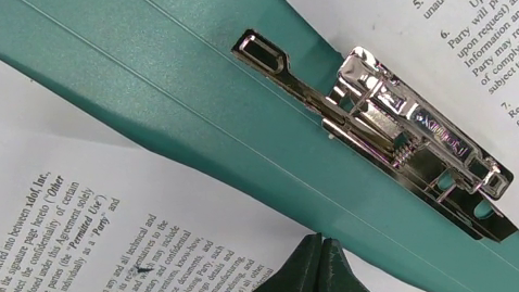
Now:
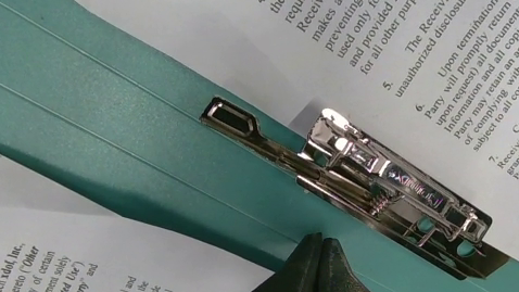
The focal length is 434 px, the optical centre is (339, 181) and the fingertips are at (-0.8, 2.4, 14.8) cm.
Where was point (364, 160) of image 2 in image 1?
[392, 101]
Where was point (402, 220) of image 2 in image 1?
[422, 176]
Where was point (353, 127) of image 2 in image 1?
[383, 67]
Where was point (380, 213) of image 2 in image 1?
[402, 165]
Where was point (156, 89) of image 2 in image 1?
[188, 21]
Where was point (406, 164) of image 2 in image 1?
[433, 110]
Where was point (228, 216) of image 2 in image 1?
[252, 160]
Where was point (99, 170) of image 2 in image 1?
[126, 104]
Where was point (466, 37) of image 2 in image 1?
out of view
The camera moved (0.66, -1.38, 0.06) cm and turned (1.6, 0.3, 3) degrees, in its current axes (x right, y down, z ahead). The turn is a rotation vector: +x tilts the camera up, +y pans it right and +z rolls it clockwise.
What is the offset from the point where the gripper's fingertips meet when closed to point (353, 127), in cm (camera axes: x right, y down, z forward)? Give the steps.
Match in image 1: (383, 67)
Lens distortion: small
With the camera's turn undone = (383, 67) rotated by (-1.6, -0.3, -3) degrees = (375, 78)
Disparity in y = 78 - 127 = -49 px
Pixels from centre = 78 - 181 = -103 px
Depth = (focal length * move down - pixels from centre * move ahead) / disparity = (434 * (-1.38) - (-103) * 0.06) / (-49) = (-598.92 - (-6.18)) / (-49) = -592.74 / (-49) = 12.1 cm
Right of the camera = (x - centre x) * depth / focal length = (353 - 339) * 12.1 / 434 = 0.4 cm
Down from the camera = (y - centre y) * depth / focal length = (127 - 181) * 12.1 / 434 = -1.5 cm
Offset = (right, down, depth) - fingertips = (0.4, -1.5, 12.1) - (-0.8, 2.4, 14.8) = (1.2, -3.9, -2.7) cm
Between the fingers? no
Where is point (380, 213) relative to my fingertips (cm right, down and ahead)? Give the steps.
Match in image 1: (402, 165)
Lens distortion: small
With the camera's turn undone = (402, 165) rotated by (-1.6, -0.3, -3) degrees = (399, 174)
Disparity in y = 174 - 213 = -39 px
Pixels from centre = 174 - 181 = -7 px
Depth = (focal length * move down - pixels from centre * move ahead) / disparity = (434 * (-1.38) - (-7) * 0.06) / (-39) = (-598.92 - (-0.42)) / (-39) = -598.5 / (-39) = 15.3 cm
Right of the camera = (x - centre x) * depth / focal length = (380 - 339) * 15.3 / 434 = 1.4 cm
Down from the camera = (y - centre y) * depth / focal length = (213 - 181) * 15.3 / 434 = 1.1 cm
Offset = (right, down, depth) - fingertips = (1.4, 1.1, 15.3) - (-0.8, 2.4, 14.8) = (2.2, -1.3, 0.5) cm
Between the fingers? maybe
